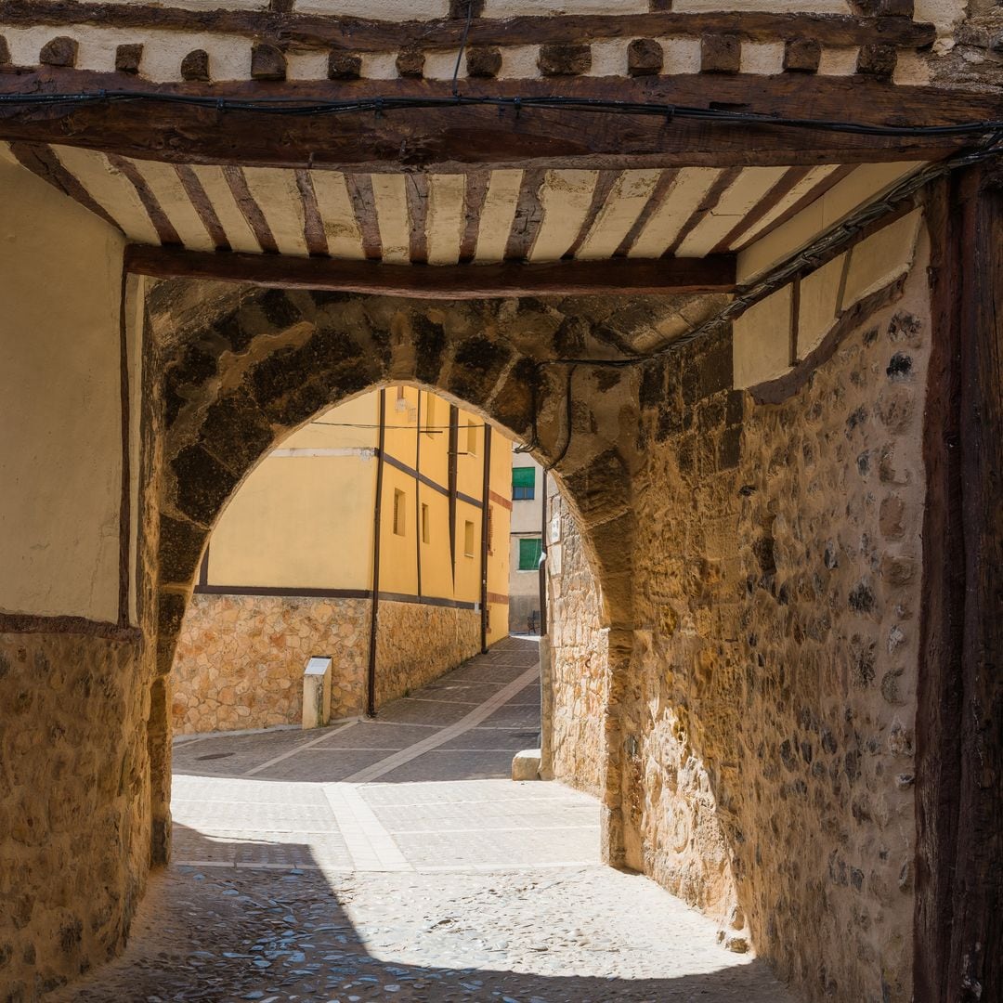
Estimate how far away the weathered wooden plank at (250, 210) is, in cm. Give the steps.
Endpoints: (229, 166), (272, 254)
Physical size ≈ 34.5 cm
Size in pixels = sqrt((272 - 229)^2 + (254 - 166)^2) = 98 px
Focal length ≈ 1260 px
Depth = focal length * physical size / size in pixels = 1260 * 34.5 / 98 = 443.6 cm
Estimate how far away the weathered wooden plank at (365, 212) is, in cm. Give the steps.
Endpoints: (356, 173), (374, 261)
Physical size ≈ 32.1 cm
Size in pixels = sqrt((374 - 356)^2 + (261 - 173)^2) = 90 px
Depth = focal length * physical size / size in pixels = 1260 * 32.1 / 90 = 449.4 cm
